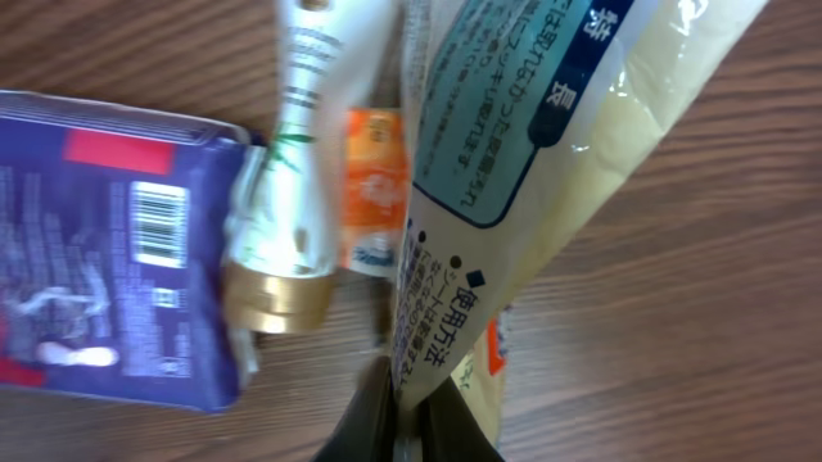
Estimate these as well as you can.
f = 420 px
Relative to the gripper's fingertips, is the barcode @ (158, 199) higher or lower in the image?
Higher.
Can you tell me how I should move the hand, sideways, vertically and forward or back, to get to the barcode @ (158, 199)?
9.4 cm to the left, 1.6 cm up and 7.4 cm forward.
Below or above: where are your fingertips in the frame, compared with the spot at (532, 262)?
Below.
